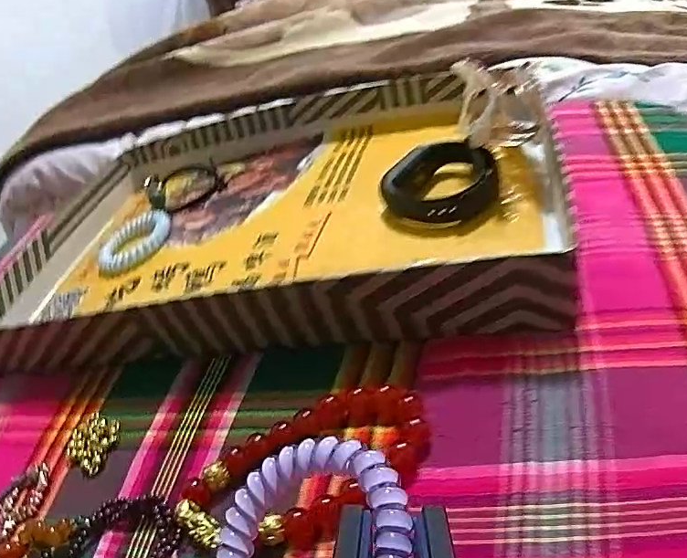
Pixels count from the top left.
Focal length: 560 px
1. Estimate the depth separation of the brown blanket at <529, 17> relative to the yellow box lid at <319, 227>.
Around 52.7 cm.
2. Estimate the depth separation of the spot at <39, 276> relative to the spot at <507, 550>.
Around 21.2 cm.
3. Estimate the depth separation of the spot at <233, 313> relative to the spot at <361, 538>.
Around 11.7 cm.
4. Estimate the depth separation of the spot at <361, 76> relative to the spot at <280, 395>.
Around 49.8 cm.
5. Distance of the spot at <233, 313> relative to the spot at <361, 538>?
Around 13.1 cm.
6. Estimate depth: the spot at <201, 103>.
Around 77.3 cm.
